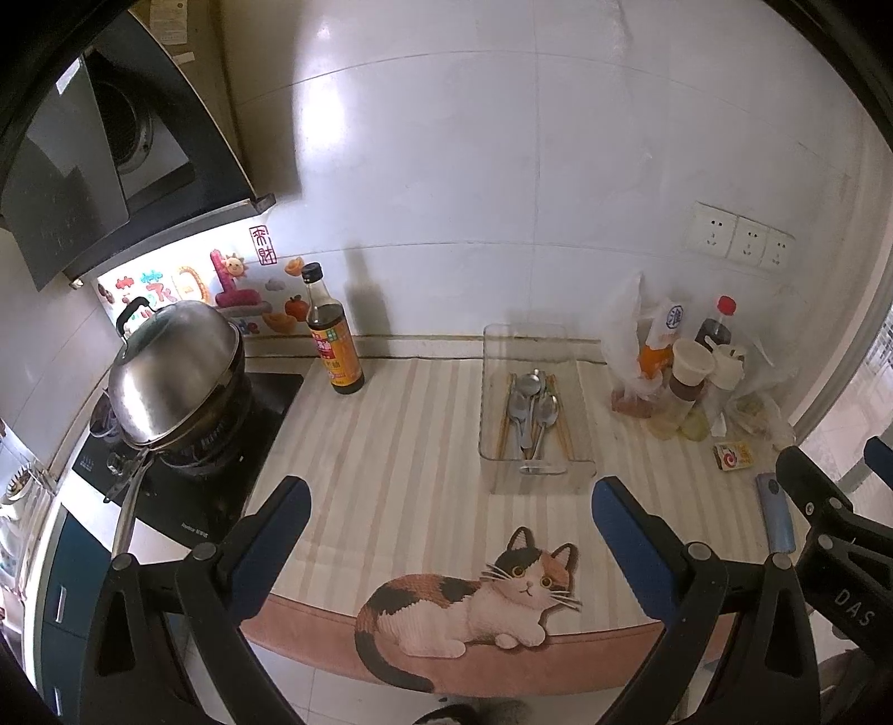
Operator: Quick one: depth of the lidded steel wok at 173,373 (cm)? No need to be exact. Say it as you would aloud.
Robot: Thirty-nine centimetres
Operator: Quick one: is the soy sauce bottle at 332,335 under 8.3 centimetres wide? (yes/no)
Robot: Yes
Operator: How far into the scene is the soy sauce bottle at 332,335, counting from the camera (cm)? No need to be exact. Say it as you would aloud.
Robot: Fifty-one centimetres
Operator: Need depth of the stove at 211,491 from the camera. [cm] No need to be exact. Say it as you would aloud.
Robot: Forty-six centimetres
